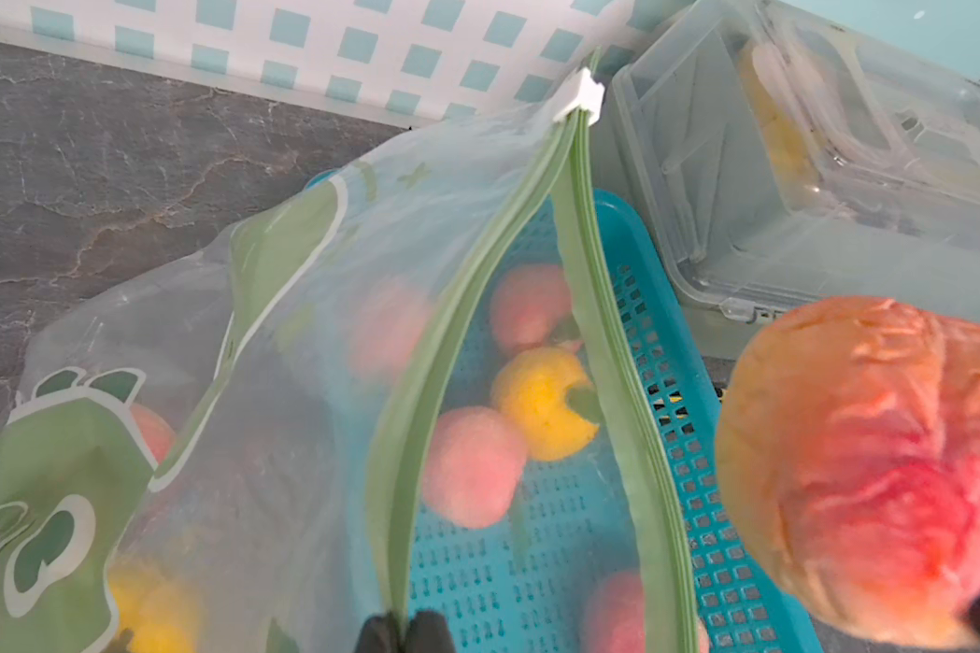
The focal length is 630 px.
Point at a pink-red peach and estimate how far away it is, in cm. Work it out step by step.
Location: (913, 467)
Edge pixels: (867, 637), (955, 318)
Size in pixels = √((955 − 867)² + (637 − 318)²) = 331 px
Real size ≈ 6.2 cm
Distance from the camera = focal length × real size ÷ size in pixels = 630 × 6.2 ÷ 331 = 11.8 cm
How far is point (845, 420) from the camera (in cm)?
11.9
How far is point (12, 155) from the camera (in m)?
0.424
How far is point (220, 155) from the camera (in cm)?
48.7
